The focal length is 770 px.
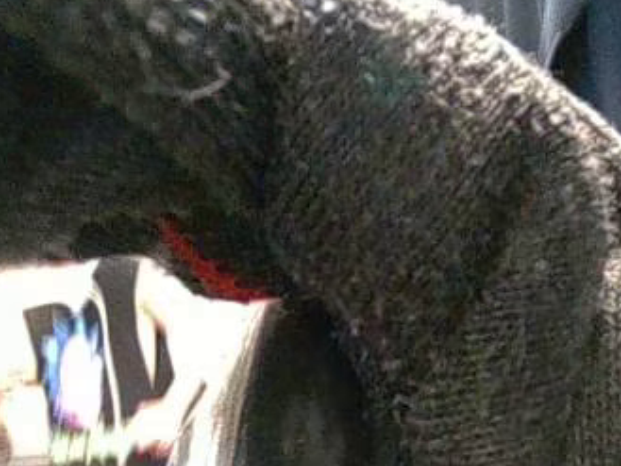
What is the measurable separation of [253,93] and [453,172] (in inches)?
0.62

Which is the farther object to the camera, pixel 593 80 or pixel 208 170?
pixel 593 80

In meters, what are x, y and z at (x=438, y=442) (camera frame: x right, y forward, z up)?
(0.010, 0.060, -0.017)

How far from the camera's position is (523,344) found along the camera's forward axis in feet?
0.185

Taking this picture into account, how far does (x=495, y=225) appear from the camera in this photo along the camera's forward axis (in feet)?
0.185

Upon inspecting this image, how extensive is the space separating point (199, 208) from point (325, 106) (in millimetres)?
15

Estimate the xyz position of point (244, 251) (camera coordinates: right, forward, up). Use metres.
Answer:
(-0.006, 0.067, -0.002)

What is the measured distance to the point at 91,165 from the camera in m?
0.063

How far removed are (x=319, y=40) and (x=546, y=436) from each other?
1.38 inches

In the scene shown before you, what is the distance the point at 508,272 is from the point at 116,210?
0.107 feet

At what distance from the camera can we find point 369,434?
0.207 ft

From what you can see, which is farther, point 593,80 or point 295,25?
point 593,80

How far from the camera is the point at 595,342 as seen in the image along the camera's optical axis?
5.8cm

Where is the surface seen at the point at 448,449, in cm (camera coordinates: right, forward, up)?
(1.1, 5.9, -1.7)

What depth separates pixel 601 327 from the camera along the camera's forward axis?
0.190ft

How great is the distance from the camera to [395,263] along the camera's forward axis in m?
0.057

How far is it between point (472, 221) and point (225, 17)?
23 mm

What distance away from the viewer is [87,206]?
65 mm

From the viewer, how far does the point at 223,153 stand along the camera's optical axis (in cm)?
5.8
